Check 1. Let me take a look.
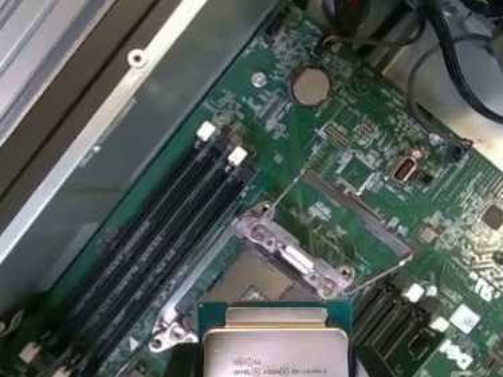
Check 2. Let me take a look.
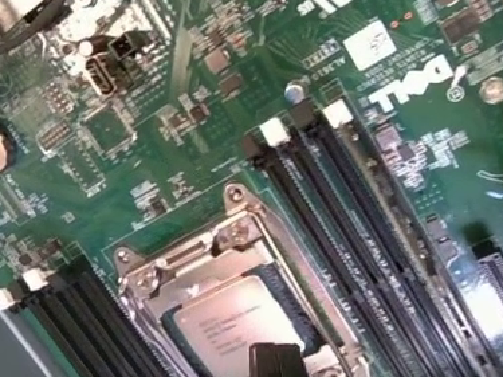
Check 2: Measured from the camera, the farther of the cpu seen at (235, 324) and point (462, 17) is the cpu seen at (235, 324).
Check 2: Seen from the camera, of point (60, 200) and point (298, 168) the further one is point (60, 200).
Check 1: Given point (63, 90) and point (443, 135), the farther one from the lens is point (443, 135).
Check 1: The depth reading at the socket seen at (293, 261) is 11.0 inches.
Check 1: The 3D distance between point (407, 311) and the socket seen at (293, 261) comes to 2.6 inches.
